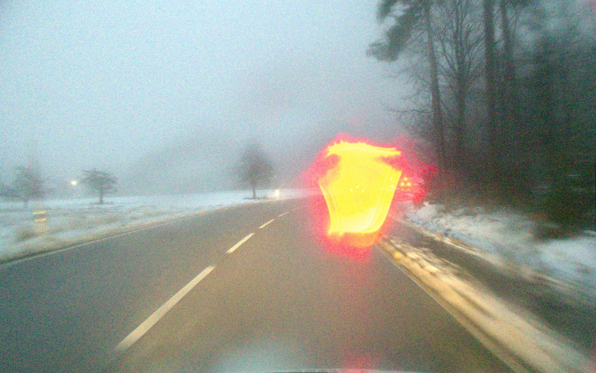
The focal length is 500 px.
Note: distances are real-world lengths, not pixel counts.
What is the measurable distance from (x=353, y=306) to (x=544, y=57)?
13.4 meters

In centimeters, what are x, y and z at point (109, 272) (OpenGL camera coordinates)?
(-310, -135, -801)

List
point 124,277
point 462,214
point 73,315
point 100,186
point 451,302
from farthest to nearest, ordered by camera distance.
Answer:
point 100,186 > point 462,214 > point 124,277 > point 451,302 > point 73,315

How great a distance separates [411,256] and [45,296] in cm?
691

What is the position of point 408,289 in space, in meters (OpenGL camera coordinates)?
(1.60, -1.52, -7.57)

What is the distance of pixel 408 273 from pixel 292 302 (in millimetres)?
3092

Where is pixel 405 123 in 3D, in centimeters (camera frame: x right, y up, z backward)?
(839, 466, -4093)

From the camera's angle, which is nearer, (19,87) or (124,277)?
(124,277)

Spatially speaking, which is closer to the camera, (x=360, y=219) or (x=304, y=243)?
(x=304, y=243)

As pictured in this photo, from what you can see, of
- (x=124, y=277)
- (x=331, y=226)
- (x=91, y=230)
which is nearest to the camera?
(x=124, y=277)

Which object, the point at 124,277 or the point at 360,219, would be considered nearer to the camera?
the point at 124,277

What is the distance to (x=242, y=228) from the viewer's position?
1661 centimetres

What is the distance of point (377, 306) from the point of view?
21.0ft

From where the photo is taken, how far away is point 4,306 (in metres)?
5.88

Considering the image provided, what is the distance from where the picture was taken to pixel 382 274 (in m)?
8.73

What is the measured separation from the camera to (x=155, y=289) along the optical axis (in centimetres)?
694

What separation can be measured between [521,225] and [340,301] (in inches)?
387

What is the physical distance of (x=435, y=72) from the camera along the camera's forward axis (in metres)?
27.7

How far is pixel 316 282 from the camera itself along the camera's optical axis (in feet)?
25.7

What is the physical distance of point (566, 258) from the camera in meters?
10.7

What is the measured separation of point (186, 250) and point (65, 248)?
249 centimetres

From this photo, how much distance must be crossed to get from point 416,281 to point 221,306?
348 centimetres

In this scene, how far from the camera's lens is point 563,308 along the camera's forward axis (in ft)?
19.9
